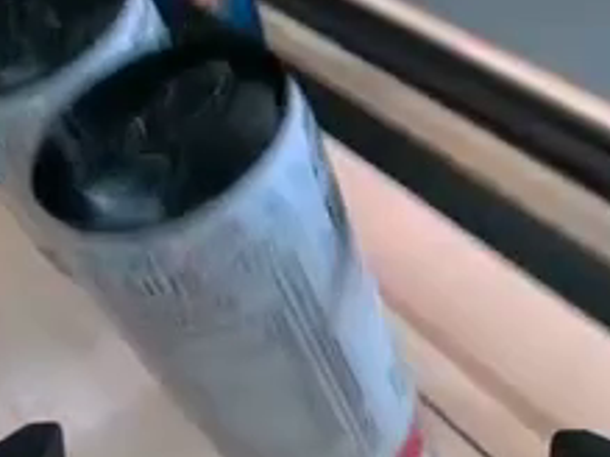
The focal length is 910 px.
Of the spot at pixel (449, 358) and the spot at pixel (165, 238), nearest the camera position is the spot at pixel (165, 238).
The range from the camera to the spot at pixel (474, 9) is 187.2 centimeters.
The z-distance from the camera to the spot at pixel (227, 268) is 17.6 centimeters.
The spot at pixel (176, 82) appears at a camera distance of 19.0 centimeters.
